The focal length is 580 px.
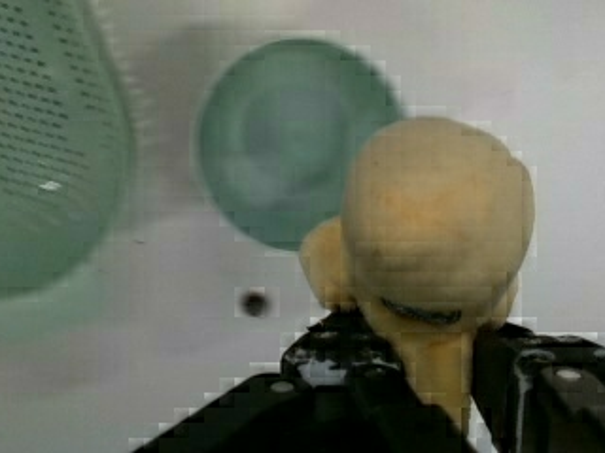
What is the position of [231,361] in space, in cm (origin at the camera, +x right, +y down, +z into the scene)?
(-4.7, 8.9, 38.4)

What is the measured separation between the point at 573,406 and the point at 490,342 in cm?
4.0

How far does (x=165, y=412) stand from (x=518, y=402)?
0.30m

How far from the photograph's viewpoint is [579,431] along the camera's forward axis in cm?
10.0

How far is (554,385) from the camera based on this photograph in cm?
11.4

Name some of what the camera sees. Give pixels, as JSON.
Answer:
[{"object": "banana", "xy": [435, 227]}, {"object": "mug", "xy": [284, 133]}]

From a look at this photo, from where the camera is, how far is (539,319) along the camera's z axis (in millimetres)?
375

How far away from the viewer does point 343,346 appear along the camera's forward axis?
130 mm

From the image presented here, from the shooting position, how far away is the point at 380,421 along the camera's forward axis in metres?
0.09

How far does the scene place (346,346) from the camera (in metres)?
0.13

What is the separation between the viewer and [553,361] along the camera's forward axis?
0.12 metres

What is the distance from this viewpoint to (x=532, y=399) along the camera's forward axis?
4.84 inches

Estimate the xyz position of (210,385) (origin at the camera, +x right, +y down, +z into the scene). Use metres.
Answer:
(-0.060, 0.105, 0.384)
